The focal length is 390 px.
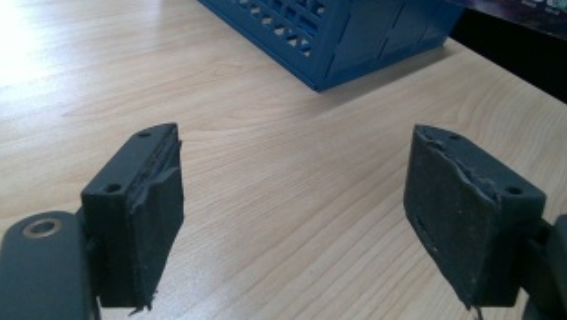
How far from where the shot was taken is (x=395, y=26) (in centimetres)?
37.4

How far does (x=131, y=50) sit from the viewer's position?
328mm

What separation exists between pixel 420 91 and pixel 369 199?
17.9cm

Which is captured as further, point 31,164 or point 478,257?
point 31,164

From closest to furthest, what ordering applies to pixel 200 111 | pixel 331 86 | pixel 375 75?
1. pixel 200 111
2. pixel 331 86
3. pixel 375 75

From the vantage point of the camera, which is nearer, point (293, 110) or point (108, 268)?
point (108, 268)

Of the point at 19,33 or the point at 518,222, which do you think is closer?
the point at 518,222

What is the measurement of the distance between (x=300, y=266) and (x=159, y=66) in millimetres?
203

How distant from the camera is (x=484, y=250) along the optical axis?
7.8cm

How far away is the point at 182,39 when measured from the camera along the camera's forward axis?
1.182 ft

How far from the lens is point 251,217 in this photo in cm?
23.7

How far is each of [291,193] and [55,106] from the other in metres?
0.170

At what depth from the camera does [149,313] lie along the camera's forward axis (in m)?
0.183

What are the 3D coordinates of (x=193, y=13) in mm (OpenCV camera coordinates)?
(-93, -150, 399)

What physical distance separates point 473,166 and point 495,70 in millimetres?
476

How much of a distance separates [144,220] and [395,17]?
343mm

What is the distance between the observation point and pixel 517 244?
0.251 feet

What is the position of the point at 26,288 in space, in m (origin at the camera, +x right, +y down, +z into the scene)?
(-0.038, 0.019, 0.056)

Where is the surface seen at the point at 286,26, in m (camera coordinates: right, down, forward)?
(0.002, -0.119, 0.349)

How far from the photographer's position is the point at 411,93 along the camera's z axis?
0.395 m

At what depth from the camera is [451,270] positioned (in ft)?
0.292

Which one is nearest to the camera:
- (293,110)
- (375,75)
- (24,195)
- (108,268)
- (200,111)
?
(108,268)

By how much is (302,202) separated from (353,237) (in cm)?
3.8
